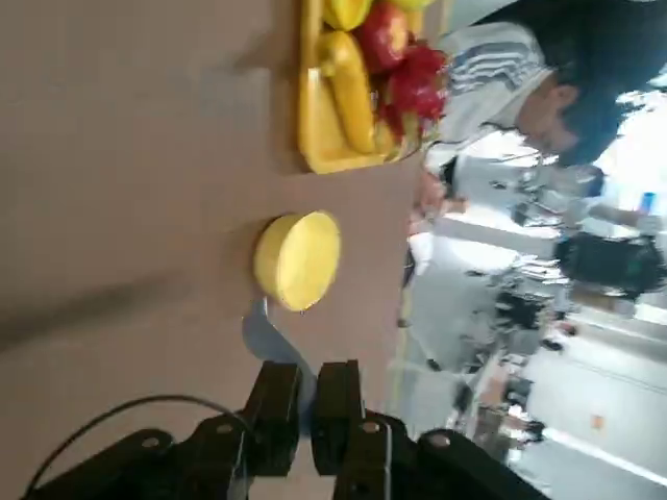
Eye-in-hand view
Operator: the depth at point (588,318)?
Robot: In camera coordinates, point (588,318) has a depth of 6397 mm.
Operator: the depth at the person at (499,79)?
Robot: In camera coordinates, the person at (499,79) has a depth of 949 mm.
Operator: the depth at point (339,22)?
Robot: In camera coordinates, point (339,22) has a depth of 428 mm.
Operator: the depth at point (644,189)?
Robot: In camera coordinates, point (644,189) has a depth of 5409 mm.
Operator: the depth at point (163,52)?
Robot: In camera coordinates, point (163,52) has a depth of 319 mm.
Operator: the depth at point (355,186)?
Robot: In camera coordinates, point (355,186) has a depth of 617 mm.
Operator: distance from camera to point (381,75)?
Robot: Measured from the camera, point (381,75) is 522 mm away.
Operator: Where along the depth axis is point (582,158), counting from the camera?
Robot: Measured from the camera, point (582,158) is 1007 mm away.
